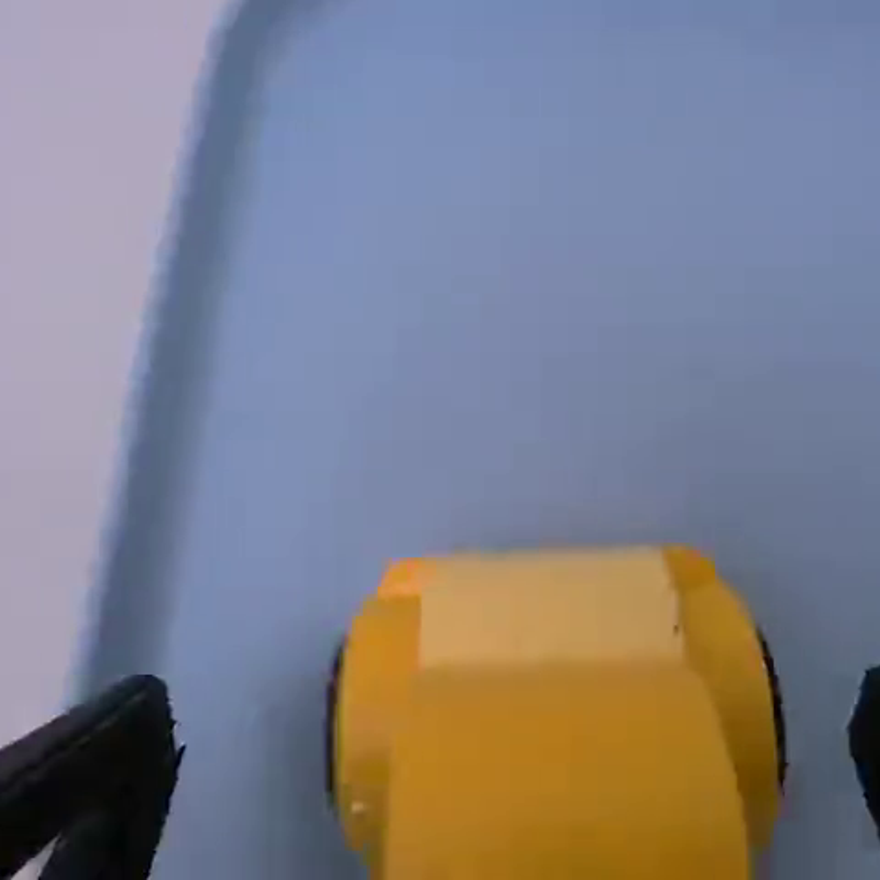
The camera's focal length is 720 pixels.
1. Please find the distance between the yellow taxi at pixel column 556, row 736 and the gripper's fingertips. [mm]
21 mm
